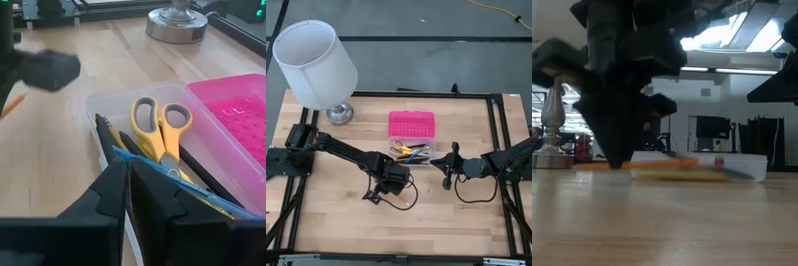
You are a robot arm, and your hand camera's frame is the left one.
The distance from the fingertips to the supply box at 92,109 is 20.1cm.
